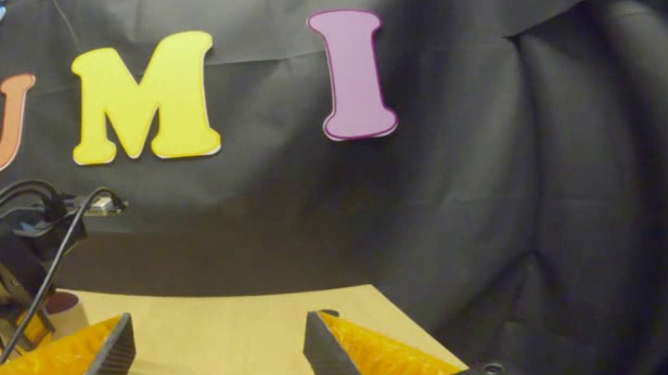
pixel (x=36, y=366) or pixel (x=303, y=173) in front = pixel (x=36, y=366)
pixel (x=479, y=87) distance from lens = 69.0 cm
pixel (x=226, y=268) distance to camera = 67.9 cm
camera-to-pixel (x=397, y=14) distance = 66.9 cm
